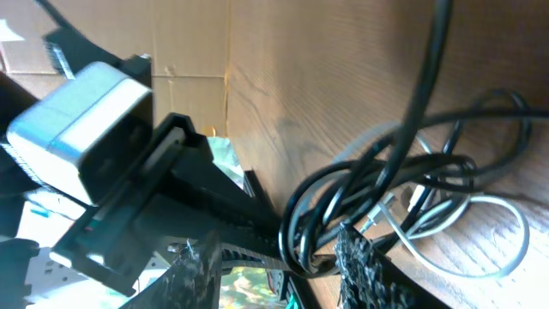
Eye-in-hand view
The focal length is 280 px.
**The surface at column 400, row 118 — depth? Answer in a sentence.**
From the viewpoint of this photo, the surface at column 400, row 118 is 21.2 cm away.

**How far into the scene is the surface at column 458, row 281, counting from the camera? Answer in a sentence.**
Along the camera's viewing axis, the surface at column 458, row 281 is 17.3 cm out.

**Identify whichever of the surface at column 148, row 133 and the surface at column 483, row 236 lies farther from the camera. Answer in a sentence.**
Between the surface at column 148, row 133 and the surface at column 483, row 236, the object deeper in the scene is the surface at column 483, row 236.

**I'd like to know the distance between the surface at column 260, row 255 and the surface at column 400, row 118. Answer in a sentence.**
The estimated distance from the surface at column 400, row 118 to the surface at column 260, row 255 is 14.9 cm.

**Depth estimate for the surface at column 119, row 200, please. Answer in a sentence.**
The camera sees the surface at column 119, row 200 at a depth of 13.8 cm.

**So how far away from us is the surface at column 320, row 287 in this picture? Answer in a sentence.**
The z-distance from the camera to the surface at column 320, row 287 is 36.2 cm.

